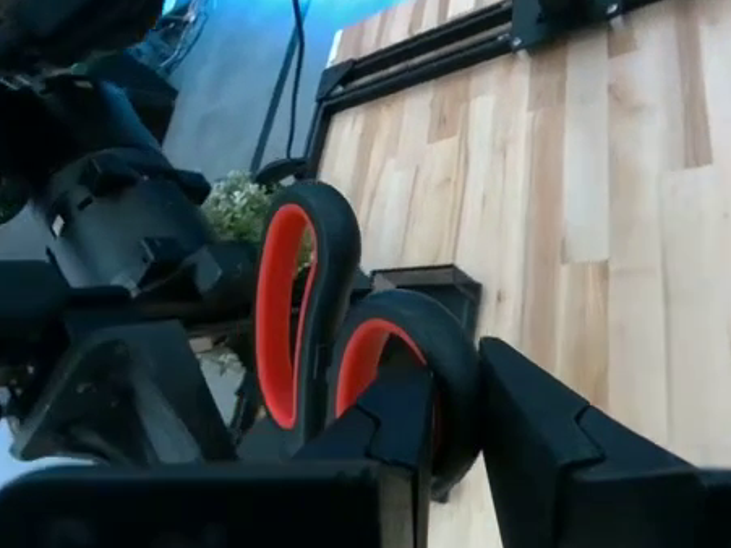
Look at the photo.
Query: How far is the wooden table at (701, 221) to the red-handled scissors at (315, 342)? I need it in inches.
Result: ~16.3 inches
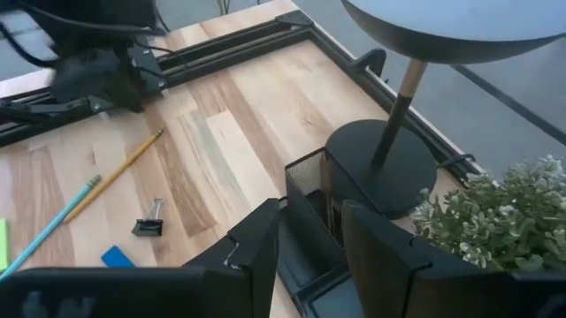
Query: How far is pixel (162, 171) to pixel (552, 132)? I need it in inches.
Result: ~78.4 inches
